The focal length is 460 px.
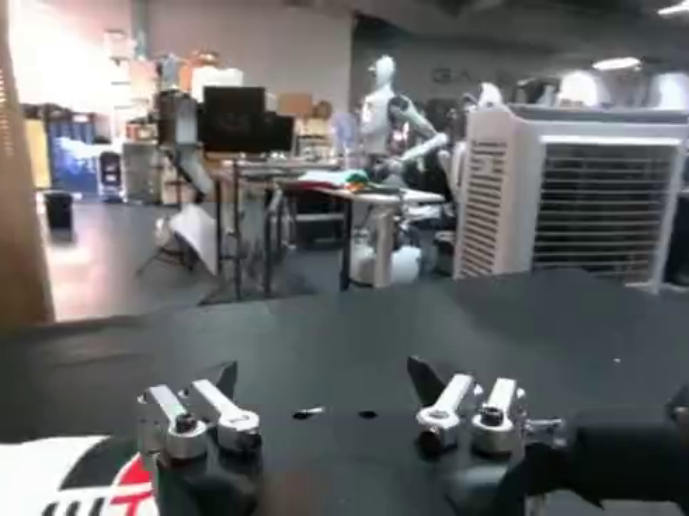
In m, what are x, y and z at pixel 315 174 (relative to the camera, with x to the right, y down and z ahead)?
(-0.154, -0.423, 2.349)

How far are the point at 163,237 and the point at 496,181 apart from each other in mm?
3051

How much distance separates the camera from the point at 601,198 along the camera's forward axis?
60.14 inches

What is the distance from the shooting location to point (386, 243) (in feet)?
6.800

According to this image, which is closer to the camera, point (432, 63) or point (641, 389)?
point (641, 389)

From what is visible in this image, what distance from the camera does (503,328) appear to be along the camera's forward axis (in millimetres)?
663

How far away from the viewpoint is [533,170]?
146.5 centimetres

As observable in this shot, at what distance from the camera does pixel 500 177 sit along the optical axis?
1586 millimetres

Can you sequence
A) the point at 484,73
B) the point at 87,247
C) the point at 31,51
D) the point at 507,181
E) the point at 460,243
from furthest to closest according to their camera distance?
the point at 484,73
the point at 31,51
the point at 87,247
the point at 460,243
the point at 507,181

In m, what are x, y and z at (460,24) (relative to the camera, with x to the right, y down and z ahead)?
(1.552, -3.142, 6.370)

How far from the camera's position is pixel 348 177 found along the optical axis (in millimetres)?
2112

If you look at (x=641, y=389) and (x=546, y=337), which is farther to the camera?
(x=546, y=337)

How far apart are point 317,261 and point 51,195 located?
9.863 ft

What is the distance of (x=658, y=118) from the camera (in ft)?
5.051

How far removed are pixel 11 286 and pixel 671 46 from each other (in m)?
7.924

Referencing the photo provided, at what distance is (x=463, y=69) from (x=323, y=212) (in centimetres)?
362.7

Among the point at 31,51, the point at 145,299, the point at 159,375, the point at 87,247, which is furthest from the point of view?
the point at 31,51

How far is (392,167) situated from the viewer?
3045mm

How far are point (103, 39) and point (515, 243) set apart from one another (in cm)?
638.2

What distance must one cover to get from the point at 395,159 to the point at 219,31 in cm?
459.5

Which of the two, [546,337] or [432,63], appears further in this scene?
[432,63]

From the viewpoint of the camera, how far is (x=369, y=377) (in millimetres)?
510

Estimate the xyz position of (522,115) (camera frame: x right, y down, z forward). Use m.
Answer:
(0.551, -0.443, 1.493)
